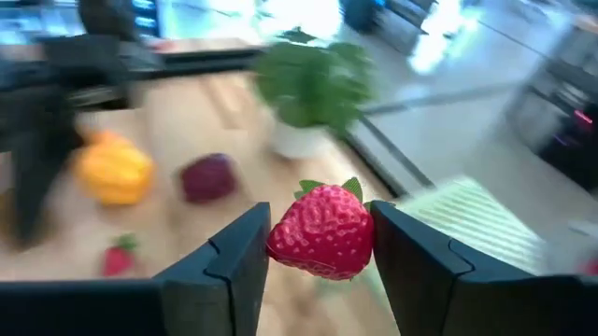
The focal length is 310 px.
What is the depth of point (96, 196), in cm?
39.5
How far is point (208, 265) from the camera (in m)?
0.064
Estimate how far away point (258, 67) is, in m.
0.412
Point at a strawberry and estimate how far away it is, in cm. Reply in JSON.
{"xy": [320, 238], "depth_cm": 9.2}
